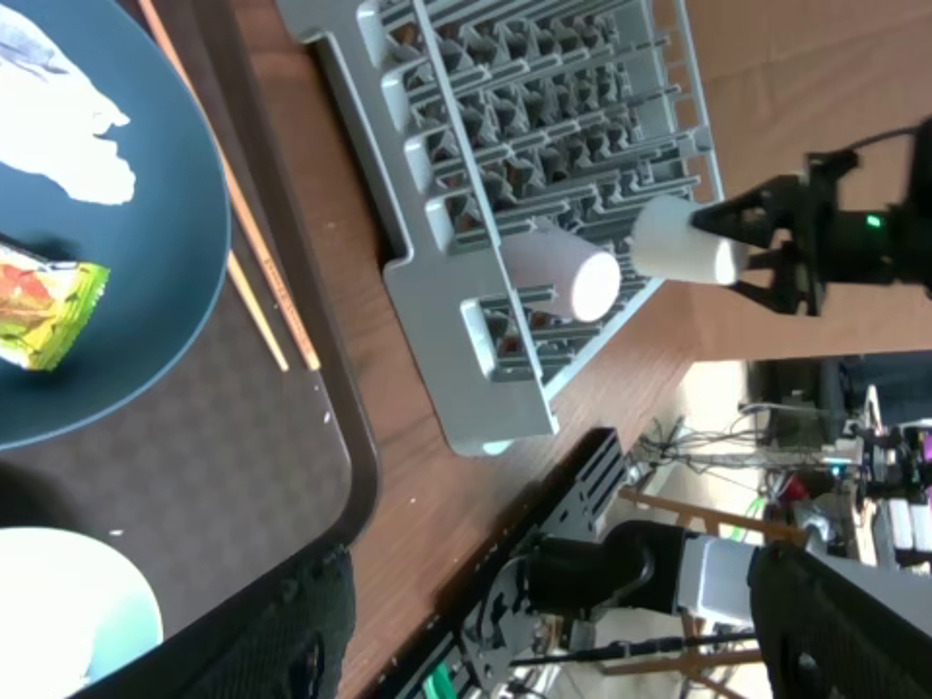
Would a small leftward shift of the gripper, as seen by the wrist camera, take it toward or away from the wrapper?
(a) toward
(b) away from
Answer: (a) toward
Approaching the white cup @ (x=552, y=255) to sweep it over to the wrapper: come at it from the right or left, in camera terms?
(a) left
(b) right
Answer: (b) right
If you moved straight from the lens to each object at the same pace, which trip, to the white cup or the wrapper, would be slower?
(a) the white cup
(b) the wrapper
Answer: (a) the white cup
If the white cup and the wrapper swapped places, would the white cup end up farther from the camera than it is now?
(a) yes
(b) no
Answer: (b) no
